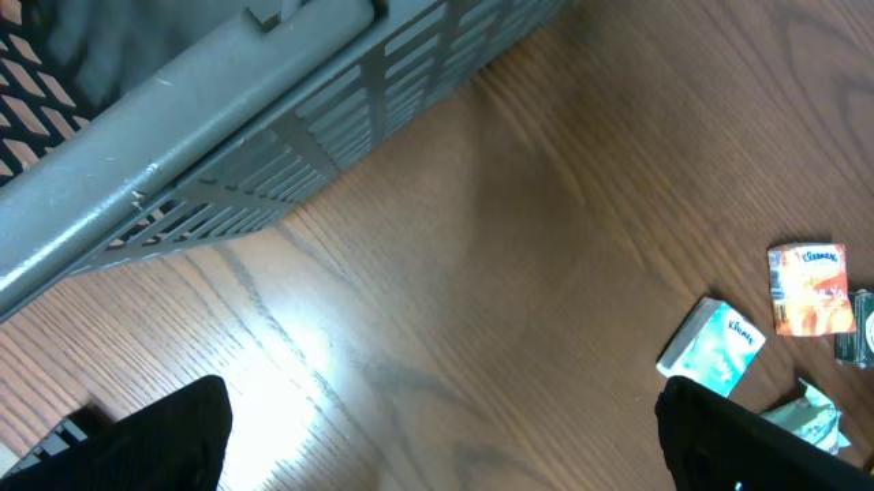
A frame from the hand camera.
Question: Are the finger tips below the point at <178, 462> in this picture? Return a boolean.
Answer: False

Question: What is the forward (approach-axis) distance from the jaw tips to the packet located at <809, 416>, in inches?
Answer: About 7.5 inches

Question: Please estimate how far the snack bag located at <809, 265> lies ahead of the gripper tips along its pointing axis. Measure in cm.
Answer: About 24.1 centimetres

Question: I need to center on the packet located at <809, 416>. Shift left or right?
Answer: Right

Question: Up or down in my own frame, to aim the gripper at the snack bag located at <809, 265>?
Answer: Down

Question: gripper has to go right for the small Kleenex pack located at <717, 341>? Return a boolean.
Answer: True

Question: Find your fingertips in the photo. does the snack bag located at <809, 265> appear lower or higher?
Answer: Higher

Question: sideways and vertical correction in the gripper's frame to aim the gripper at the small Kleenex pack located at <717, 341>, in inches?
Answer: 8.6 inches right, 5.8 inches down

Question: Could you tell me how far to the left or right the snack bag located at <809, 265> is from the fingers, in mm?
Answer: 297 millimetres right

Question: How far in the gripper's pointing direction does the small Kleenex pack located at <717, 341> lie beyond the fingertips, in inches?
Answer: About 8.2 inches

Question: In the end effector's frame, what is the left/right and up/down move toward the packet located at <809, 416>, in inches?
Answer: 11.8 inches right, 8.2 inches down

